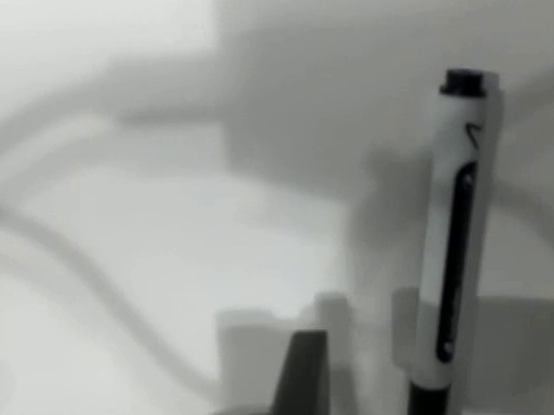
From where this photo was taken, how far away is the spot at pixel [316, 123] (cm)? About 17.8 cm from the camera.
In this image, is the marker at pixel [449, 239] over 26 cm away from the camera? no
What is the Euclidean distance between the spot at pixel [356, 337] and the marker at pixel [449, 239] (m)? It's about 0.039 m.
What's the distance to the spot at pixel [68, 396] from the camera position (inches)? Maybe 8.1 in.
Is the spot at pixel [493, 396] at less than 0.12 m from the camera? no
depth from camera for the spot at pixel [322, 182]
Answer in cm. Its depth is about 18.1 cm.
